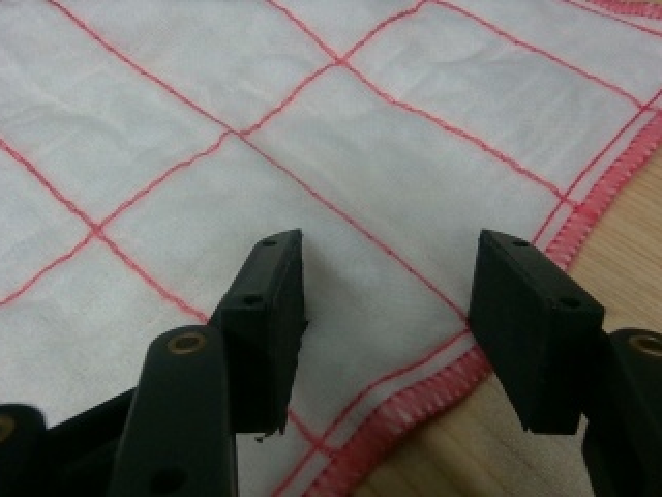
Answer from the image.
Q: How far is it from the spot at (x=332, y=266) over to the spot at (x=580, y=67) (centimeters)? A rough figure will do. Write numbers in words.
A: Eleven centimetres.
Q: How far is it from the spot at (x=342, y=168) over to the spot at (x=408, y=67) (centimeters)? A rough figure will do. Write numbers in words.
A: Four centimetres.
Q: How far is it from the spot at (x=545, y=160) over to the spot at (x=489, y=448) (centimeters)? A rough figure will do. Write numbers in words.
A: Eight centimetres.
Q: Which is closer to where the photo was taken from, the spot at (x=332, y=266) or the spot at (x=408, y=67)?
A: The spot at (x=332, y=266).
